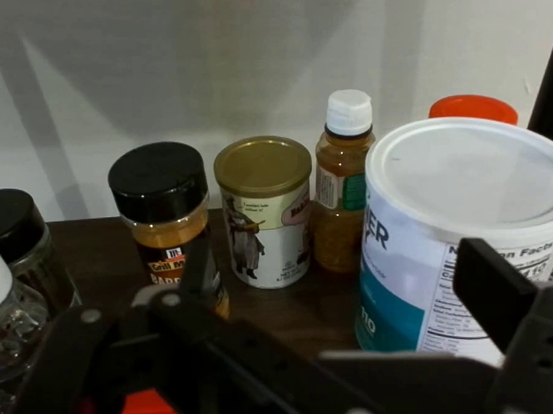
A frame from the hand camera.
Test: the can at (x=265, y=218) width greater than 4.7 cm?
Yes.
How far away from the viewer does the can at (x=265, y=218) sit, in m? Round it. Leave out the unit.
0.31
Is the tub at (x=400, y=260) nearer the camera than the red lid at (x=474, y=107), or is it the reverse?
tub
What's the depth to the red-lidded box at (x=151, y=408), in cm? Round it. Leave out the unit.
21
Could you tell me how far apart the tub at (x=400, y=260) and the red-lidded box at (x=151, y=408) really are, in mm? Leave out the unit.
141
